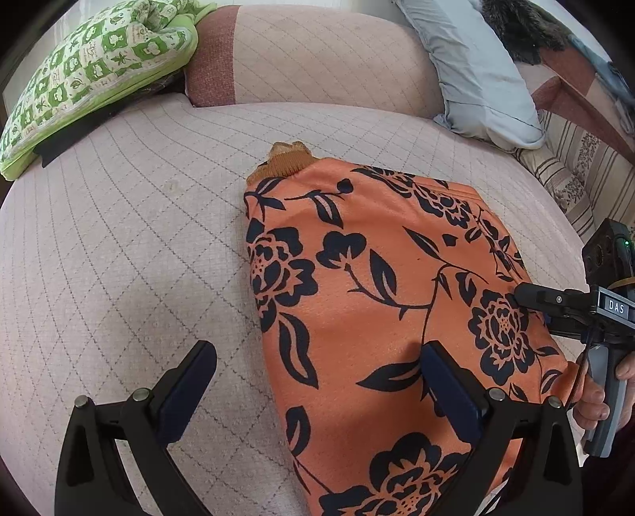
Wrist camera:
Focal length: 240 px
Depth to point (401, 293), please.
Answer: 12.1cm.
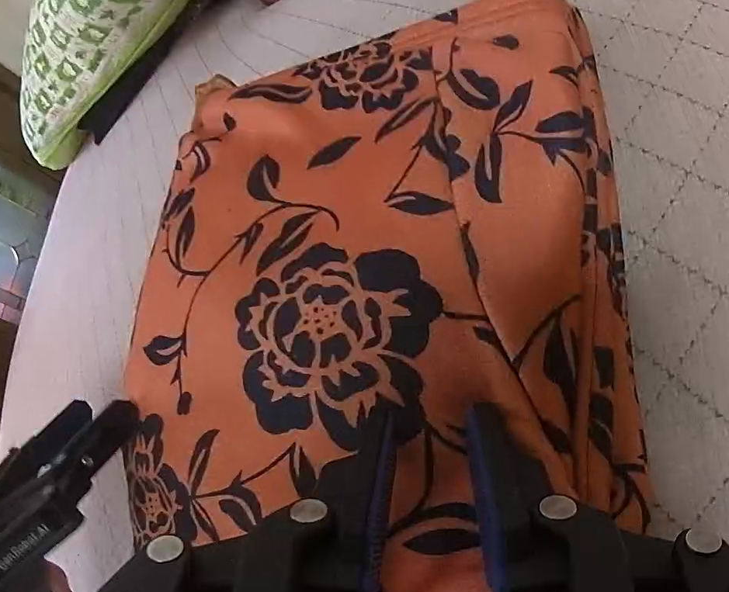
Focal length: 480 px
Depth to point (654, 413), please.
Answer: 12.5cm.
